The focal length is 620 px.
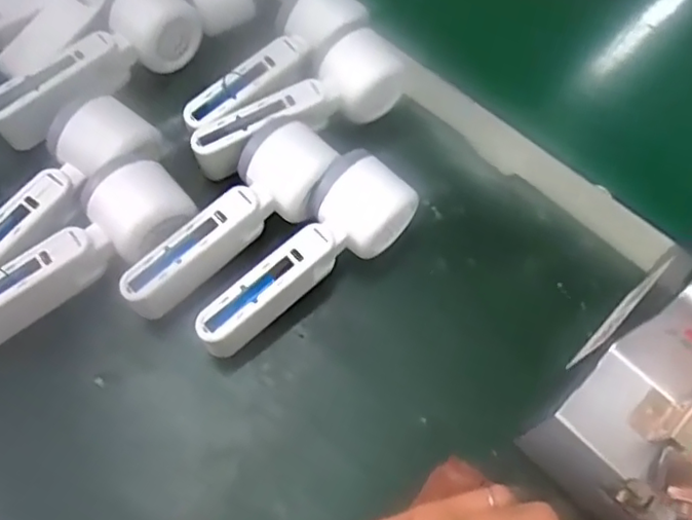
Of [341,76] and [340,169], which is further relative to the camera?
[341,76]

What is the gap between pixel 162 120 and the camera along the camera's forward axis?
19.50 inches

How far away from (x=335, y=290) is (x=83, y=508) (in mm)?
200

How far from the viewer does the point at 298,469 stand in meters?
0.359

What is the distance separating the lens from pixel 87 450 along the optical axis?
0.375m

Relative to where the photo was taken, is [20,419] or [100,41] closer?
[20,419]

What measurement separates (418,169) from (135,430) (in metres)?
0.267

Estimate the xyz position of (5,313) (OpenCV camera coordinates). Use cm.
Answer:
(-20.2, 3.2, 36.7)

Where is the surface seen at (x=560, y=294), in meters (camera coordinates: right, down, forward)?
(0.148, 0.024, 0.429)

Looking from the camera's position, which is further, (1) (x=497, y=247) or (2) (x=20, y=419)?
(1) (x=497, y=247)

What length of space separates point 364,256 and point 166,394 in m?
0.153

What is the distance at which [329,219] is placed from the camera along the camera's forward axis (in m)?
0.406

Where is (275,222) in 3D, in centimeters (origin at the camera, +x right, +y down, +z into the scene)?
(-4.8, -2.6, 42.5)

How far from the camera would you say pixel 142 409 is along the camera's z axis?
1.258 feet

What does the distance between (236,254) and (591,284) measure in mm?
246

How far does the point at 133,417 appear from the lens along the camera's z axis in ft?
1.255

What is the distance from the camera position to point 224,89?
0.438 metres

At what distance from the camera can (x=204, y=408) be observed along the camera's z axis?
381mm

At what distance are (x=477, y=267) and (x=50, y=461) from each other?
299mm

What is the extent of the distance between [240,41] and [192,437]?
308 millimetres

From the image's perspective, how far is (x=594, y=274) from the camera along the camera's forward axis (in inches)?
17.03
